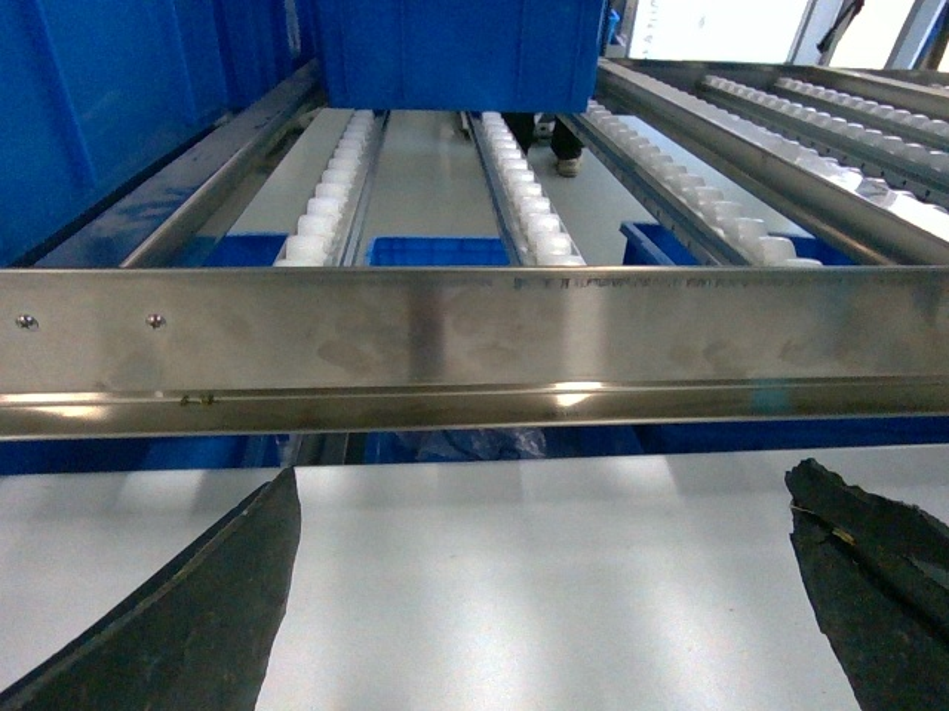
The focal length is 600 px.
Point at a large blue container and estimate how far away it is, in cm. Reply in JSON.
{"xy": [552, 43], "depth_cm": 69.3}
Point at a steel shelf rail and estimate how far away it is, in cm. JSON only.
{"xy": [884, 228], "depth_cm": 39.8}
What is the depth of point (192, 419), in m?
0.302
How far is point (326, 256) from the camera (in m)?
0.378
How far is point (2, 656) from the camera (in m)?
0.305
